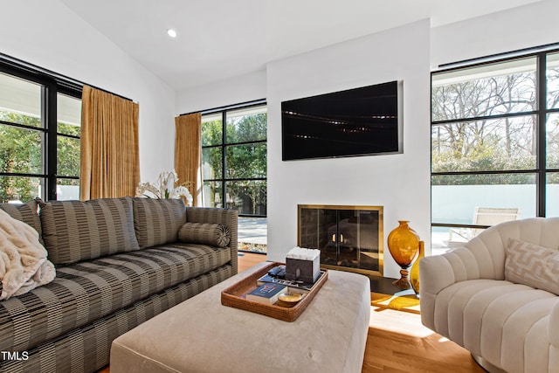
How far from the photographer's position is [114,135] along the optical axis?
135 inches

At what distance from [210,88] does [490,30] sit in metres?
3.51

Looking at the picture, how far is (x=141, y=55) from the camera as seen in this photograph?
3535 millimetres

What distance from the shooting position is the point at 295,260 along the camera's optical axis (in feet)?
4.75

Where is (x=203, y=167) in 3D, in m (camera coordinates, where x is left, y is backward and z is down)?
(1.26, -4.25, -0.32)

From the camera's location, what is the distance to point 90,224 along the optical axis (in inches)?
69.8

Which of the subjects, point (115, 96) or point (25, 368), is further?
point (115, 96)

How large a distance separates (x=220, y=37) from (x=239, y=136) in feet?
4.49

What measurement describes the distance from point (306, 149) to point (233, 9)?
1.67 meters

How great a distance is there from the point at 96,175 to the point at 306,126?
8.85ft

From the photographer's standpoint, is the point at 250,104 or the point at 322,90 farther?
the point at 250,104

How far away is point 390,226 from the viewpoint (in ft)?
8.79

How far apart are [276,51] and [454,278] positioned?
2989mm

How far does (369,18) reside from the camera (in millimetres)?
2588

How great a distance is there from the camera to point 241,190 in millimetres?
3953

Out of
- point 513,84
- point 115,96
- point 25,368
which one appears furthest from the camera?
point 115,96

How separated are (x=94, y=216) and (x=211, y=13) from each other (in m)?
2.32

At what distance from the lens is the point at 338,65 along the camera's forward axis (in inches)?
118

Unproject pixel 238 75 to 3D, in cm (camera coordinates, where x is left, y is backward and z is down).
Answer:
(62, -380, -165)

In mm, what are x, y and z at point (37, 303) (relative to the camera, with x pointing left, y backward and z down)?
(1035, -1093, 502)

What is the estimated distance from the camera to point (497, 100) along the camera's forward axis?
2551 millimetres

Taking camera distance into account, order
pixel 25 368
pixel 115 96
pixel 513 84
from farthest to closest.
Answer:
pixel 115 96
pixel 513 84
pixel 25 368

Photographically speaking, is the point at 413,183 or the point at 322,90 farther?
the point at 322,90
